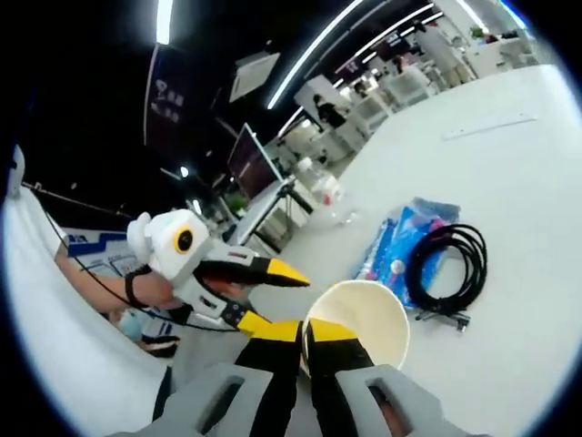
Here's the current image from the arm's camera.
Prompt: How far is the cup near (364, 319) from me, looking through this camera?
Response: ~10.8 cm

Prompt: Looking at this photo, what's the depth of the spot at (290, 299)?
Response: ~39.0 cm

Prompt: What's the distance to the spot at (241, 88) from the camera position?
Response: ~255.5 cm

Prompt: depth check: the spot at (309, 235) beyond the spot at (362, 75)?
Response: Nope

Prompt: the spot at (357, 158) vs the spot at (312, 300), which is further away
Response: The spot at (357, 158)

Prompt: Estimate the camera's range to the spot at (262, 177).
Response: ~66.8 cm

Prompt: Could you work out the distance between the spot at (357, 158) and the cup near (364, 319)?
Response: ~76.8 cm

